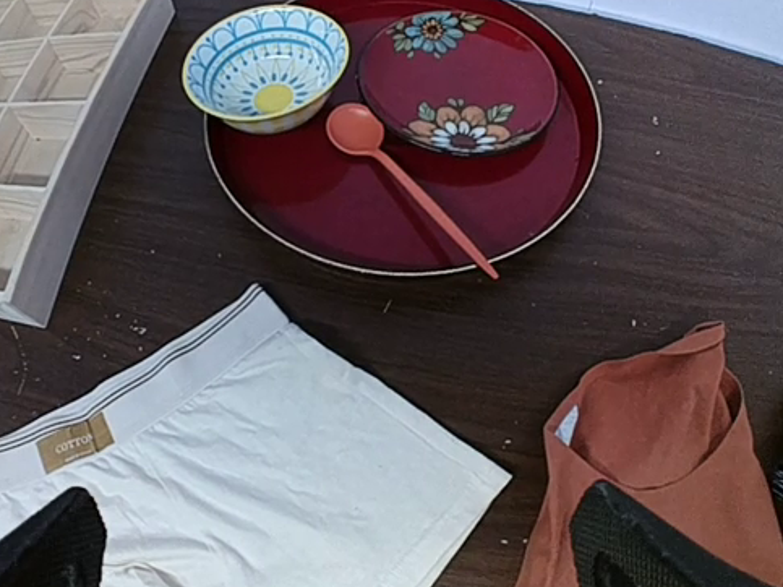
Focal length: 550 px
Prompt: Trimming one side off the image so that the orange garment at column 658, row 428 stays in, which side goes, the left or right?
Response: left

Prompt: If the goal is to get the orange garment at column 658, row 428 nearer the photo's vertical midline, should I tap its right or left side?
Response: right

